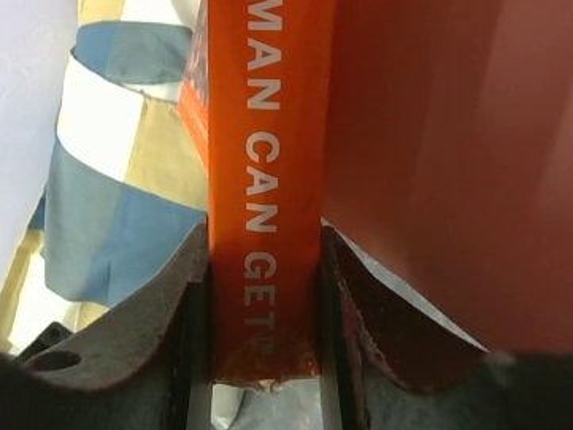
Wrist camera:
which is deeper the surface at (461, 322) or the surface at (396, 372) surface at (461, 322)
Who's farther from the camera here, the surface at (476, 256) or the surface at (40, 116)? surface at (40, 116)
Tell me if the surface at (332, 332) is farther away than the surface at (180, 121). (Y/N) N.
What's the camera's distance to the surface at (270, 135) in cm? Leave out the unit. 10.9
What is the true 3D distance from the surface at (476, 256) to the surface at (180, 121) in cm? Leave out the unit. 55.0
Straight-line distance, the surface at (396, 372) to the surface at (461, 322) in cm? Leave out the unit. 6.6
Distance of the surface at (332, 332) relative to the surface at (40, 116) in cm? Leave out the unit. 80.6
